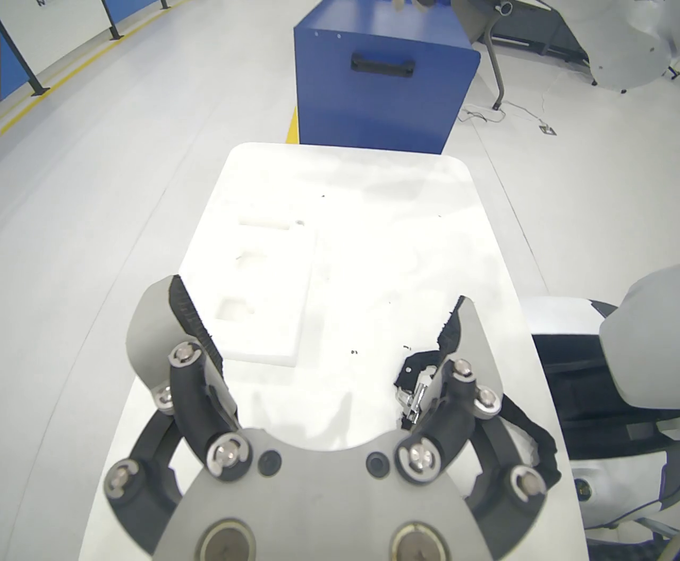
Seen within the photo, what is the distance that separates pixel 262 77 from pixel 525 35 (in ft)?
11.375

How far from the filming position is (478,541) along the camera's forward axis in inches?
1.79

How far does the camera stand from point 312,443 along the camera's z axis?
31.2cm

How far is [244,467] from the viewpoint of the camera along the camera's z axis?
0.057m

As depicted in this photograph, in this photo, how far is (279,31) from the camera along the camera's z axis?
280.1 centimetres

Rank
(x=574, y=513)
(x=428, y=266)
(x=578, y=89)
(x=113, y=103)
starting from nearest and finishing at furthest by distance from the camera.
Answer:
(x=574, y=513), (x=428, y=266), (x=113, y=103), (x=578, y=89)

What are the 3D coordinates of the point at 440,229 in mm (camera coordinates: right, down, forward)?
(236, -115, 516)

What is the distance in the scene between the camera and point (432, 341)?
388 millimetres

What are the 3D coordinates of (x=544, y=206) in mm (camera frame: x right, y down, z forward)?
(1342, -479, 1483)

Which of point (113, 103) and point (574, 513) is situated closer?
point (574, 513)

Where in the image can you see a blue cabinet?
[383, 79]

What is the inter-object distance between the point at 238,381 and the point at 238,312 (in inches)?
3.79

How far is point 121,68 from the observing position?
2317 millimetres

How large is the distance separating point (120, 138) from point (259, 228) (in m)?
2.024

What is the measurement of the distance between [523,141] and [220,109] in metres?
2.337

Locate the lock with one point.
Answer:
(419, 380)

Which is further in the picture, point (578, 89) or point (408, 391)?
point (578, 89)

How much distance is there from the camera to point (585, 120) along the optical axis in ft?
6.953

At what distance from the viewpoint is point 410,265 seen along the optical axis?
0.464 metres
